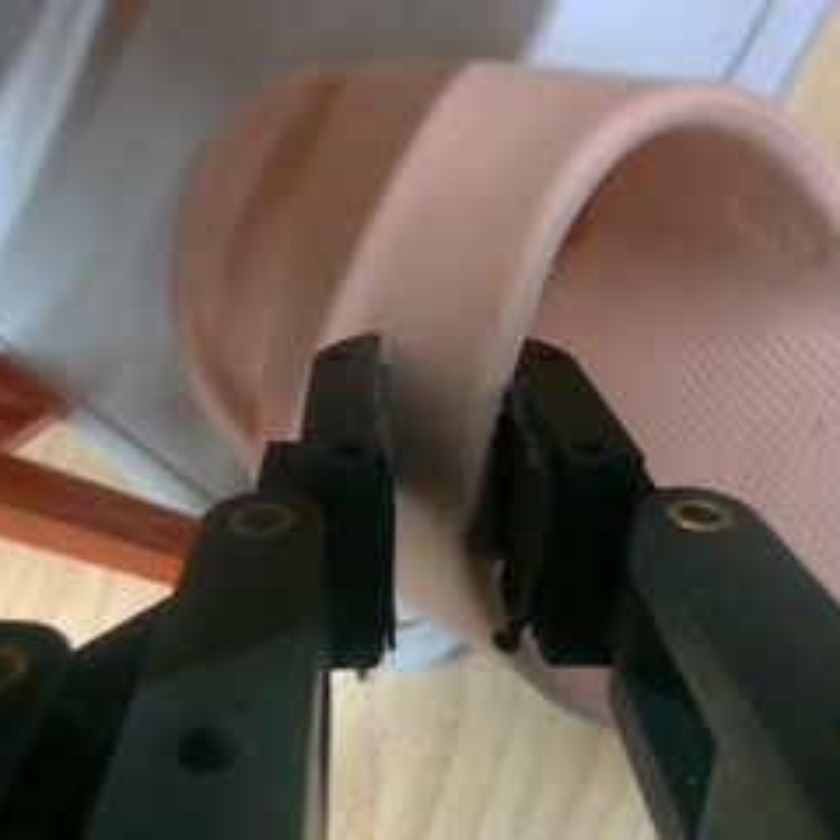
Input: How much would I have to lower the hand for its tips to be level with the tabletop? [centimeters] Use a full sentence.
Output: The fingertips are 8.1 centimeters off the tabletop.
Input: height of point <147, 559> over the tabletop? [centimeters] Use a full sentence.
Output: Measured up from the tabletop, point <147, 559> is at 5.2 centimeters.
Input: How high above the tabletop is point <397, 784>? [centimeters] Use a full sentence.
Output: Point <397, 784> is 0.0 centimeters above the tabletop.
